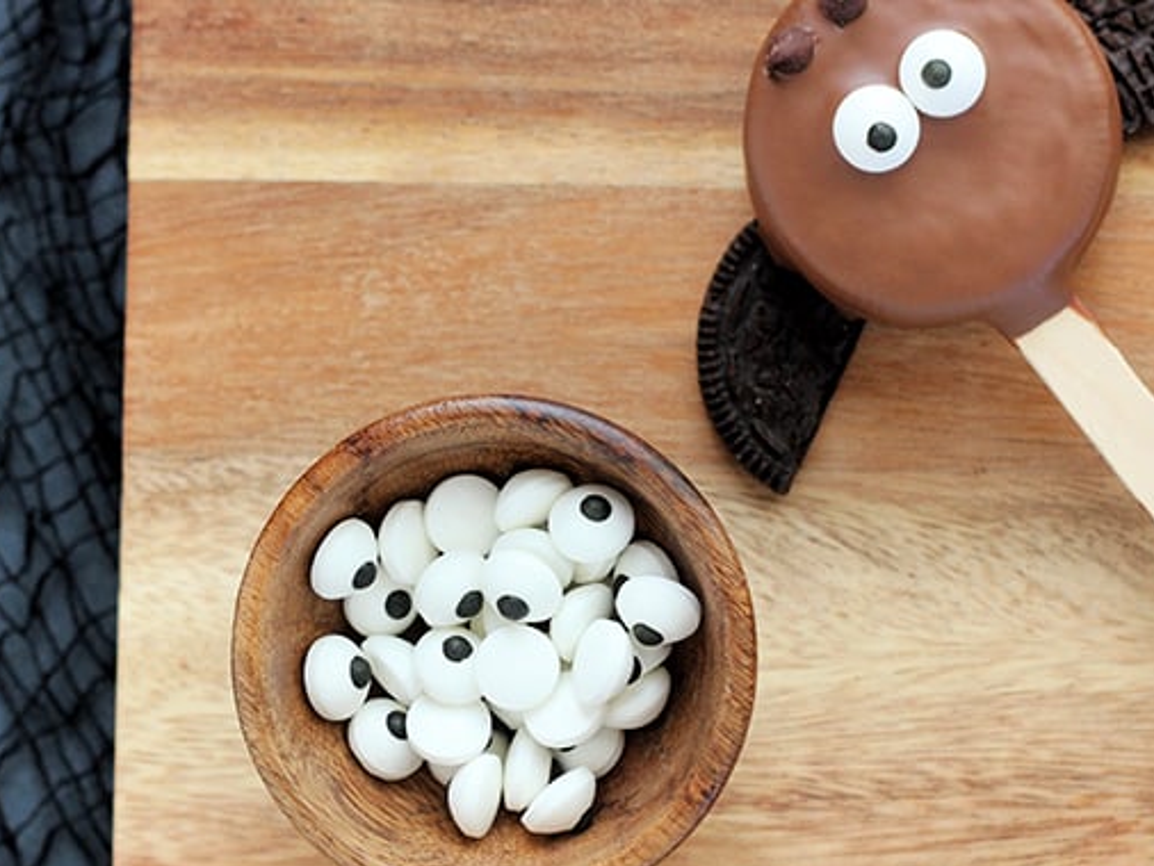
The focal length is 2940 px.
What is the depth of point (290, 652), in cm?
38.5
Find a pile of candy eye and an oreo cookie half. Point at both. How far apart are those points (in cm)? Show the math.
Pile of candy eye: pixel (500, 641), depth ≈ 38.6 cm
Oreo cookie half: pixel (769, 358), depth ≈ 40.5 cm
Gap across the image ≈ 5.4 cm
Depth gap = 40.5 − 38.6 = 1.9 cm
Total distance = √(gap across the image² + depth gap²) = √(5.4² + 1.9²) = 5.7 cm
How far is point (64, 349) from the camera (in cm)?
49.4
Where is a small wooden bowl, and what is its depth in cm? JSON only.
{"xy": [413, 807], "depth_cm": 39.5}
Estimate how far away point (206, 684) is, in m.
0.41
